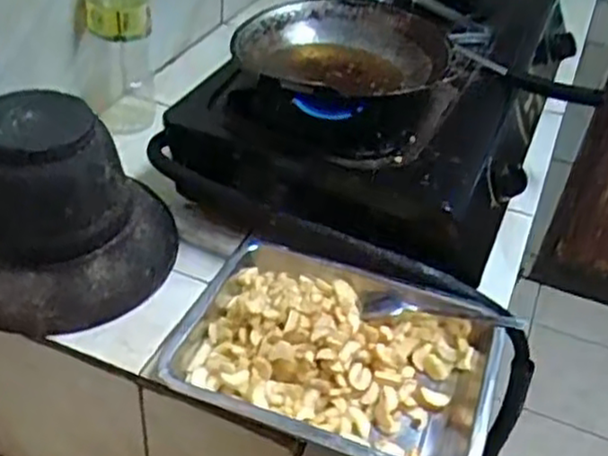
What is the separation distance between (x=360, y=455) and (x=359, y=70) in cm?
45.7

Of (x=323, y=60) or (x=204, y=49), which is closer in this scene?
(x=323, y=60)

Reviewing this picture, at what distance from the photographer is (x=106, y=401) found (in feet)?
2.268

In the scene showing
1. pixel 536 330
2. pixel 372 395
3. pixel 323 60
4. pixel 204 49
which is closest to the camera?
pixel 372 395

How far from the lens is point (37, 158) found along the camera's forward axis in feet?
2.028

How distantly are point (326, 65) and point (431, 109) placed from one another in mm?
134

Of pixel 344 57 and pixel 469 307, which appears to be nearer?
pixel 469 307

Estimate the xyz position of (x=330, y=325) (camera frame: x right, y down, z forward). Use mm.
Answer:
(24, 85, 620)

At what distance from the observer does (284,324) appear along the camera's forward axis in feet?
2.083

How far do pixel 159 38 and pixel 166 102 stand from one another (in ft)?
0.889

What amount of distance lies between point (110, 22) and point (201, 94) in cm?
17.8

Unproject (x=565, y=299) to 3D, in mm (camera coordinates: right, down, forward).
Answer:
(689, 188, 1880)

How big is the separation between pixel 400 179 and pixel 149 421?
352 millimetres

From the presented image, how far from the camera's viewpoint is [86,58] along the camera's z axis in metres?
0.898

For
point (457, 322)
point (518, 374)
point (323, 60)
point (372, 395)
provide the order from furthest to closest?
1. point (323, 60)
2. point (518, 374)
3. point (457, 322)
4. point (372, 395)

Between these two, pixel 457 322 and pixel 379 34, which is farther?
pixel 379 34

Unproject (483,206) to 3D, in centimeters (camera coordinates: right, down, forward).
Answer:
(20.1, -2.4, 80.3)

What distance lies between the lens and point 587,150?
5.636 ft

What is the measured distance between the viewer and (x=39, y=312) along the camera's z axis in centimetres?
66.0

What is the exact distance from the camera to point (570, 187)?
1.779 meters

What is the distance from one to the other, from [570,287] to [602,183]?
0.963ft

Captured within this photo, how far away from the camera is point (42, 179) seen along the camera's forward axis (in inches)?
24.70

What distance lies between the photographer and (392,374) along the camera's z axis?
2.086 feet
